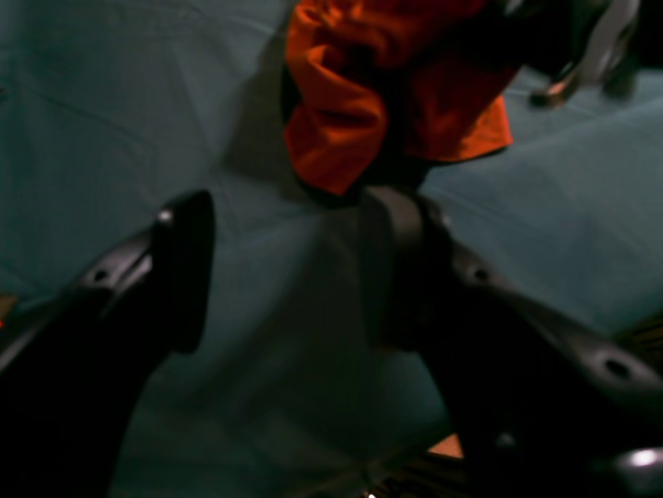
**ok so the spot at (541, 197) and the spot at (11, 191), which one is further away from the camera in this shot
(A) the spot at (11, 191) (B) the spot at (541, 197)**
B

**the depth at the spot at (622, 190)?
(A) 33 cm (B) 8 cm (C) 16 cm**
A

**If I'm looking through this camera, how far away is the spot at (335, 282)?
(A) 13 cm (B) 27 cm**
B

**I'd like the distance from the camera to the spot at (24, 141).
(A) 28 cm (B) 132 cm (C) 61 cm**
A

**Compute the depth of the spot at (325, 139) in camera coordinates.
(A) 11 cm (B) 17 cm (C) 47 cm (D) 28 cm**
D

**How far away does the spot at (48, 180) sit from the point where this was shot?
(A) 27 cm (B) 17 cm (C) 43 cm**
A

